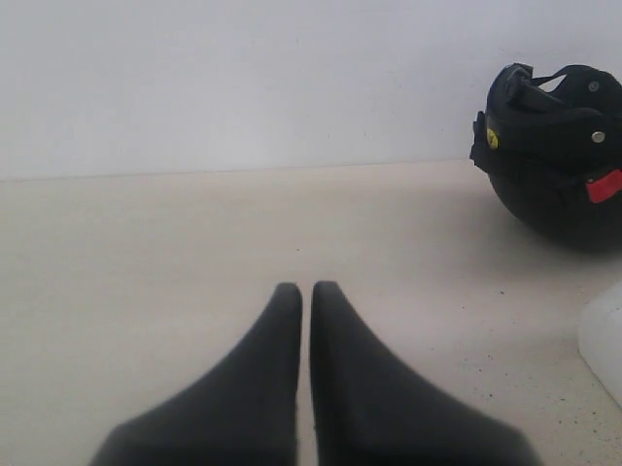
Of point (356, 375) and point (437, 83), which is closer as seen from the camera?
point (356, 375)

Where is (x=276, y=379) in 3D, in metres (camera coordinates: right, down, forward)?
(-0.005, 0.025, 0.072)

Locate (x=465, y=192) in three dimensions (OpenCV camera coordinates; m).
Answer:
(0.202, -0.024, 0.621)

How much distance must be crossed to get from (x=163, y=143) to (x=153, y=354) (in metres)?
0.359

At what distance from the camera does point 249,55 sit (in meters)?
0.614

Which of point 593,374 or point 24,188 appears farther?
point 24,188

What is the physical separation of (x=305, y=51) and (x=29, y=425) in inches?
19.40

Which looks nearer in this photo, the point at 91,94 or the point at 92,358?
the point at 92,358

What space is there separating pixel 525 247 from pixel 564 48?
1.036ft

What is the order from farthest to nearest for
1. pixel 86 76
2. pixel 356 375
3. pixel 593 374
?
1. pixel 86 76
2. pixel 593 374
3. pixel 356 375

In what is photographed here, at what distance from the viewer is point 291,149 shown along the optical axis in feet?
2.252

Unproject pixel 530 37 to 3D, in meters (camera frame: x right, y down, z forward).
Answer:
(0.292, -0.230, 0.637)

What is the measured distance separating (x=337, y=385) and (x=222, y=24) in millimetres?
590

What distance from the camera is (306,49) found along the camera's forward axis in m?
0.618

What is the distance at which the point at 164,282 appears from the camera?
463 millimetres

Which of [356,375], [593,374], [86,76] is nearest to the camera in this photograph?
[356,375]

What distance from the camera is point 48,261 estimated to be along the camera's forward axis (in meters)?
0.499

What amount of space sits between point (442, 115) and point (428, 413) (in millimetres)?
664

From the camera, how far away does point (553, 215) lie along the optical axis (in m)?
0.420

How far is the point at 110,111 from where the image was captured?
63.1 centimetres

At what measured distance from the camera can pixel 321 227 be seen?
1.801ft

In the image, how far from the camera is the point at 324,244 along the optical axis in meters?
0.518

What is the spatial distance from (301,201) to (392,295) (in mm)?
212
